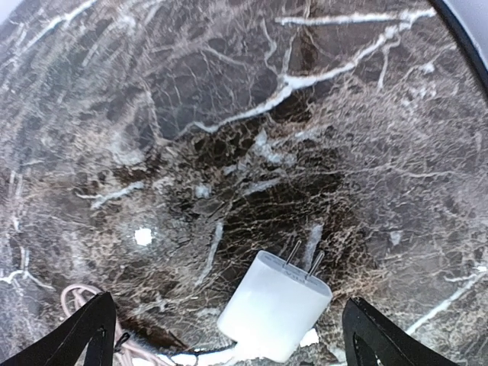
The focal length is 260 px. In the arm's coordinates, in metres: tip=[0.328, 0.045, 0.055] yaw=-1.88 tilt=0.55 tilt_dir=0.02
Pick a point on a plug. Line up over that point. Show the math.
Plug: at (278, 301)
Where the gripper would land: (246, 300)
Offset right in the image ≈ 0.015 m
Offset up in the image ≈ 0.000 m
Image right, in the arm's axes = (cos(yaw), sin(yaw)) = (cos(-1.88), sin(-1.88)) = (-0.304, -0.953)
Image up, in the arm's axes = (-sin(yaw), cos(yaw)) = (0.953, -0.304)
Move = offset right · image right + offset up · image up = 0.015 · (-0.304, -0.953) + 0.000 · (0.953, -0.304) = (-0.005, -0.014) m
Goal = tip + move = (0.328, 0.045) + (-0.005, -0.014) = (0.323, 0.031) m
Length of the move = √((-0.005)² + (-0.014)²) = 0.015 m
Already lined up (within 0.02 m)? 0.015 < 0.02, so yes
